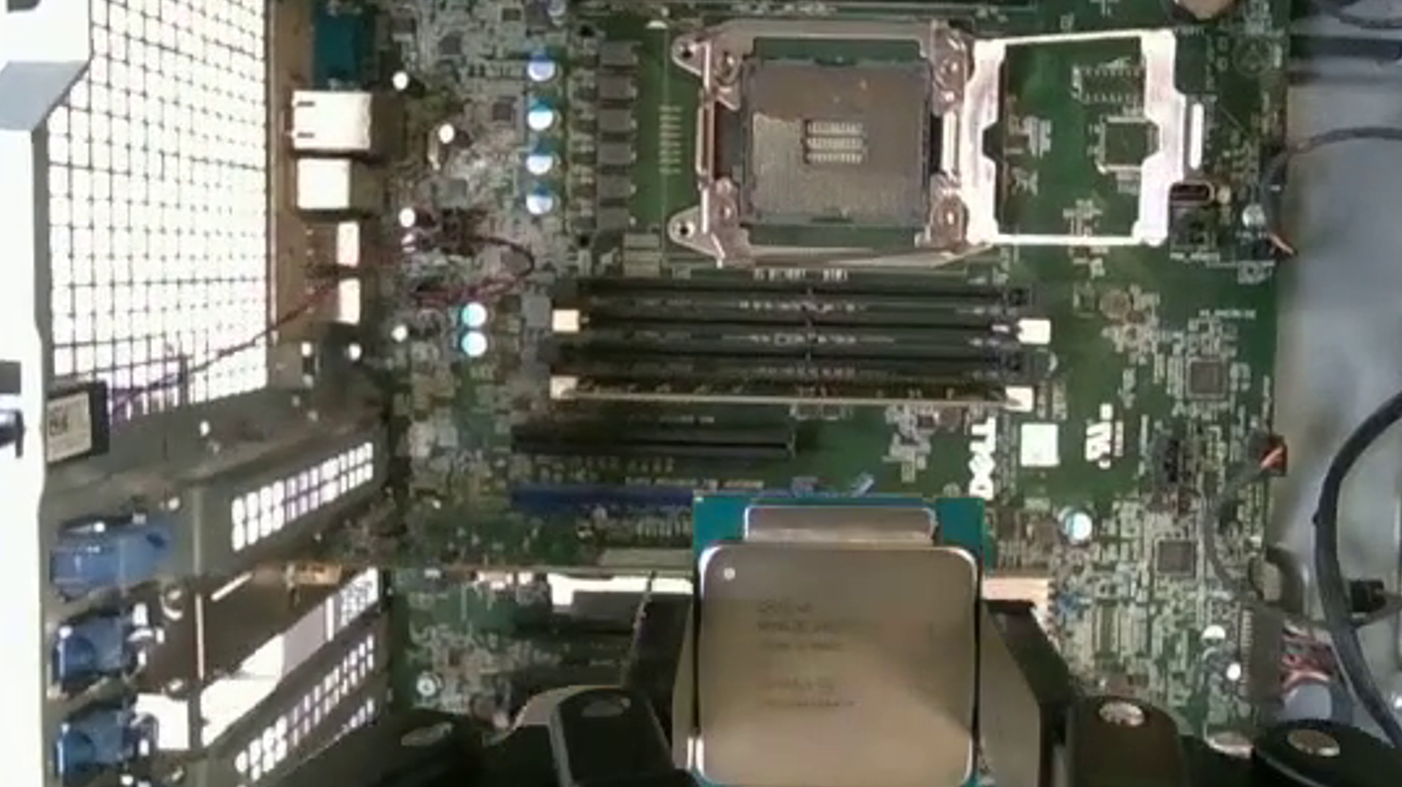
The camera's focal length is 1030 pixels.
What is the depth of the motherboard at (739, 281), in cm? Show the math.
Physical size ≈ 28.6 cm
Edges: (380, 271), (1273, 297)
Apparent size = √((1273 - 380)² + (297 - 271)²) = 893 px
Distance from the camera = focal length × physical size / apparent size = 1030 × 28.6 / 893 = 33.0 cm
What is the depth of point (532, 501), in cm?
32.5
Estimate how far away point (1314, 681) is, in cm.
32.9
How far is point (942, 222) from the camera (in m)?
0.320
